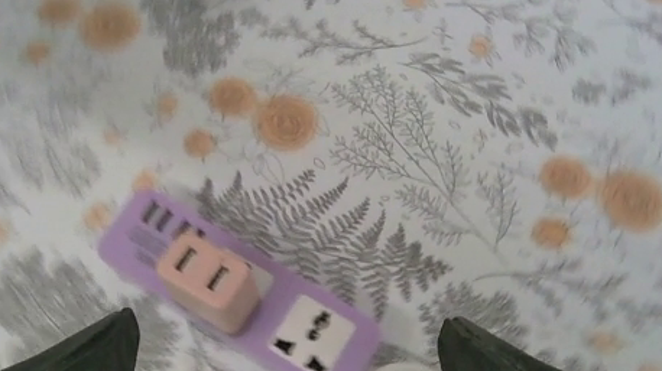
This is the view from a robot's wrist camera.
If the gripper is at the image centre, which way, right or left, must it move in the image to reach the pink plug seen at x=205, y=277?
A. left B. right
A
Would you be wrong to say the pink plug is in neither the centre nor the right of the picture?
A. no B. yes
A
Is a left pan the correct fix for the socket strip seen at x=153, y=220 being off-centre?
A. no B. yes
B
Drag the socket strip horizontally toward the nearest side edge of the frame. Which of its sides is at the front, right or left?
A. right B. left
B
